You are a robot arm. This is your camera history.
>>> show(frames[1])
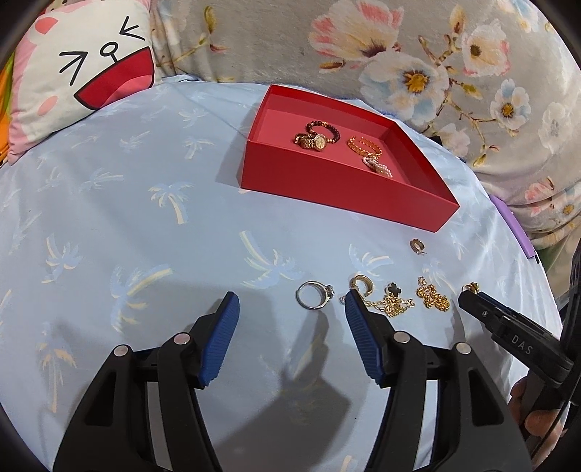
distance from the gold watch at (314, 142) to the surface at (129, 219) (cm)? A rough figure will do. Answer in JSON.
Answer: {"estimate_cm": 23}
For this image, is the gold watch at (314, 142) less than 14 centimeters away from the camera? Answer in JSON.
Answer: {"estimate": false}
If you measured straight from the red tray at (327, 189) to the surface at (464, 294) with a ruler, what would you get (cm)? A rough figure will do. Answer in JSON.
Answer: {"estimate_cm": 17}
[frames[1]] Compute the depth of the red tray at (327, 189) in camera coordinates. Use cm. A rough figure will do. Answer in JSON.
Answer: {"estimate_cm": 19}
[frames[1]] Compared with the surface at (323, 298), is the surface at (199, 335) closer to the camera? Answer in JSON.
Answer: {"estimate": true}
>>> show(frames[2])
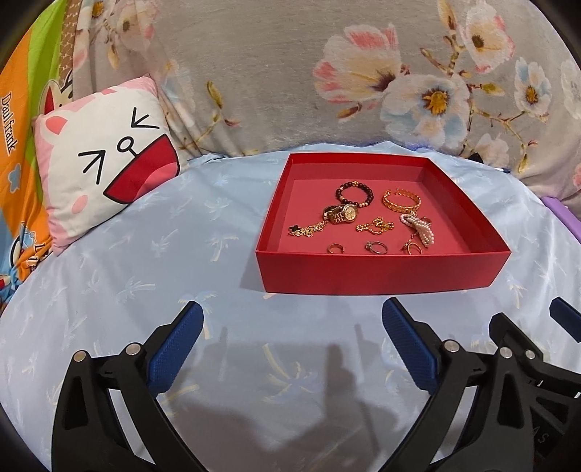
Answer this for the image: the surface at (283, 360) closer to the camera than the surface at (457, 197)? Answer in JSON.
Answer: {"estimate": true}
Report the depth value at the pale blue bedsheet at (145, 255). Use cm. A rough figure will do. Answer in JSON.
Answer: {"estimate_cm": 24}
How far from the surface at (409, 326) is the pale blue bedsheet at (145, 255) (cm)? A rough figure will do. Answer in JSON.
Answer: {"estimate_cm": 29}
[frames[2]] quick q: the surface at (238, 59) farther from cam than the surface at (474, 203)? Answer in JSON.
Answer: {"estimate": true}
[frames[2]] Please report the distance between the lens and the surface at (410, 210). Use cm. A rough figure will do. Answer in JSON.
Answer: {"estimate_cm": 27}
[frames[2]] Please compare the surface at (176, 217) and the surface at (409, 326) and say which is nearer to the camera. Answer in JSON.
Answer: {"estimate": "surface at (409, 326)"}
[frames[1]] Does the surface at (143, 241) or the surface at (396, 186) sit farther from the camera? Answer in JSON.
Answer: {"estimate": "surface at (396, 186)"}
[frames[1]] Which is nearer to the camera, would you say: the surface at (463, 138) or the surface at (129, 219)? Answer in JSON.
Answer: {"estimate": "surface at (129, 219)"}
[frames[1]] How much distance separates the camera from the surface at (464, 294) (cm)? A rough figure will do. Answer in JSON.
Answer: {"estimate_cm": 16}
